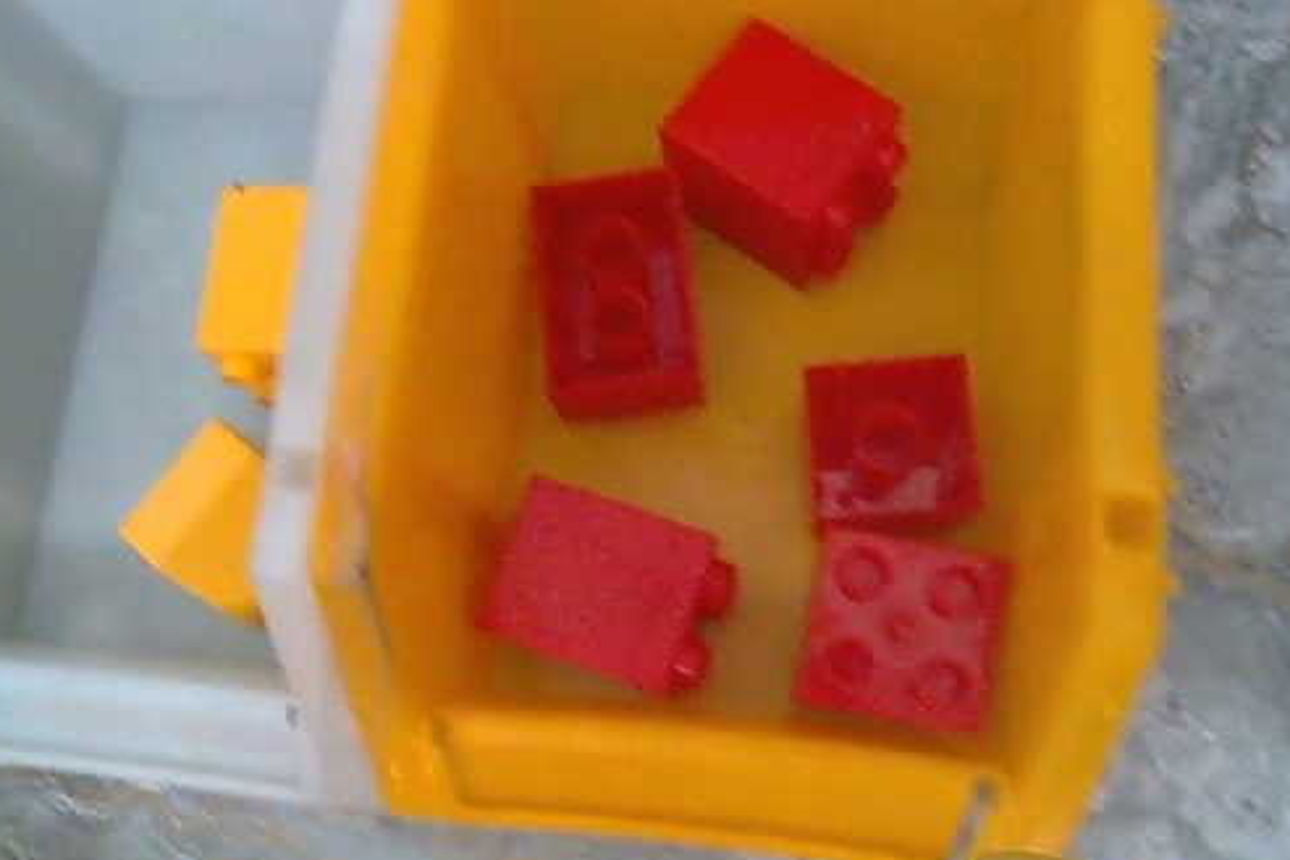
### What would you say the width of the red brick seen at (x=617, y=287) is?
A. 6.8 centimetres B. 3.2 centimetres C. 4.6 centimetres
B.

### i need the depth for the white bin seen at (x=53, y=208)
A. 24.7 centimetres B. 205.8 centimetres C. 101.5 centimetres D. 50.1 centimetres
A.

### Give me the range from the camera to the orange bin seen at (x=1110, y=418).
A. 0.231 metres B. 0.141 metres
B.

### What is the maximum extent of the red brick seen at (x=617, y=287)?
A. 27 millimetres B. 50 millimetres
B.

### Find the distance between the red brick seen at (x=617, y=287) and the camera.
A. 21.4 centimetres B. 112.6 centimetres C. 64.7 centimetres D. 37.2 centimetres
A.

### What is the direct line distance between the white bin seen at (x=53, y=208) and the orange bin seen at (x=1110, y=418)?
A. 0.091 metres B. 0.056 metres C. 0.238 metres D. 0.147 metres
C.

